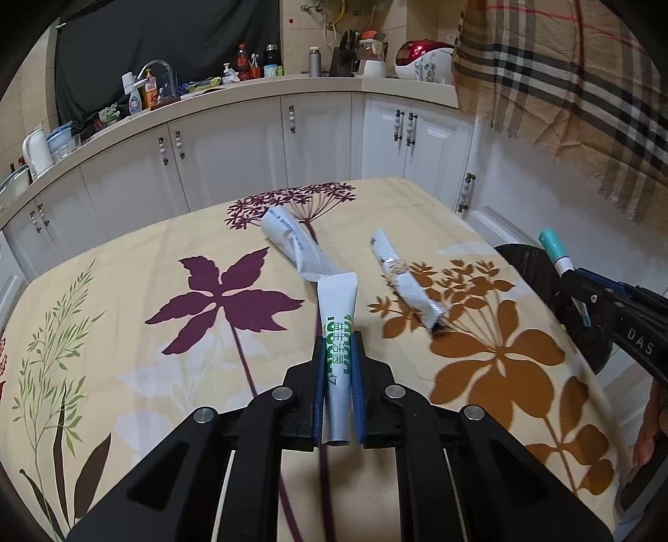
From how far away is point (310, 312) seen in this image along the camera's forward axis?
0.184 metres

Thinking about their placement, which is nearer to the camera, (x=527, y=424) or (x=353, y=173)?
(x=527, y=424)

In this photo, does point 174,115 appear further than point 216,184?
No

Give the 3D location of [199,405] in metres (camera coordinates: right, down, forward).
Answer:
(-0.086, 0.079, 0.129)

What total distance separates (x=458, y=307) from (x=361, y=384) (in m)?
0.135

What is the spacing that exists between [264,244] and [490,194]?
570mm

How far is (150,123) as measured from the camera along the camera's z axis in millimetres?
594

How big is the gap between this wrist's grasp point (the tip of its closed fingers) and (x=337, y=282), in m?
0.039

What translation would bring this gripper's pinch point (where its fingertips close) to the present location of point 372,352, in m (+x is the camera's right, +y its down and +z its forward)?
(0.023, 0.012, 0.029)

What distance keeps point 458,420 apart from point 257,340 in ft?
0.451

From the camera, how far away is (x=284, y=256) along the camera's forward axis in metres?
0.231

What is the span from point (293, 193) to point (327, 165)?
0.826 meters

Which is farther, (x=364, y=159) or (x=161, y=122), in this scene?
(x=364, y=159)

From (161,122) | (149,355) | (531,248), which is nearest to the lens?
(149,355)

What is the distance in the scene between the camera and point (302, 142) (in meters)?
0.932

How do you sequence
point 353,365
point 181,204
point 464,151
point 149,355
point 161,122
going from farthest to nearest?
point 181,204 → point 161,122 → point 464,151 → point 149,355 → point 353,365

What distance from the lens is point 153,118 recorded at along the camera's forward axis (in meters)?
0.589

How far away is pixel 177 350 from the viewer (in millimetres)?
156

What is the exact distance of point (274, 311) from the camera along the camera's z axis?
0.606 feet

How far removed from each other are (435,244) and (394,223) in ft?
0.168

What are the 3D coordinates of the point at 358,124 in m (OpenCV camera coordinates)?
(0.090, -0.669, 0.957)

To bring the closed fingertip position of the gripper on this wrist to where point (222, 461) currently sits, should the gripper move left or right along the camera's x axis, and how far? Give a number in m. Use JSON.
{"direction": "left", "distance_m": 0.033}

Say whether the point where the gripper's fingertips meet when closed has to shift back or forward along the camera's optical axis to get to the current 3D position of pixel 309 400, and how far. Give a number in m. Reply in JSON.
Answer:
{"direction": "back", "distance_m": 0.055}

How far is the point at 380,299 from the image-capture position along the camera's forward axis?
0.629 ft

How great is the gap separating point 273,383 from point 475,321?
15.0cm

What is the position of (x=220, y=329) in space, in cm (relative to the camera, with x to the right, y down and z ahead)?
(-8.5, 3.7, 17.1)

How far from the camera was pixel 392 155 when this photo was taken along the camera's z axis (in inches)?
34.05
